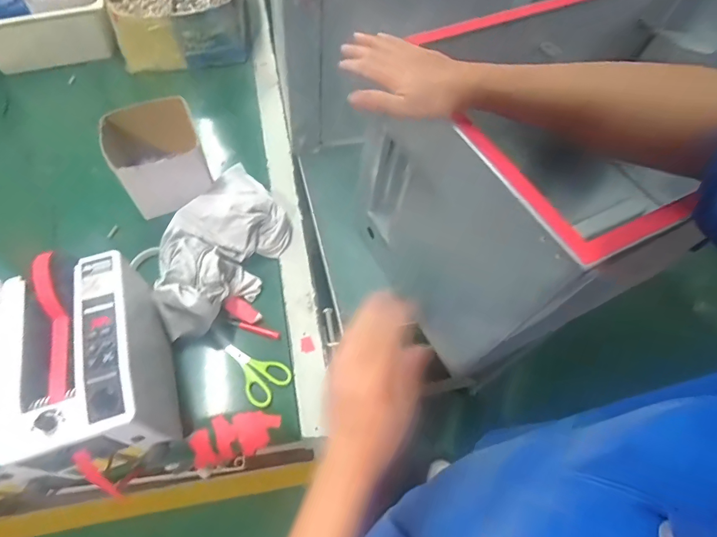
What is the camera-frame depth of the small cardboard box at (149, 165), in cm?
67.7
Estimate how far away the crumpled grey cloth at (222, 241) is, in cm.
62.6
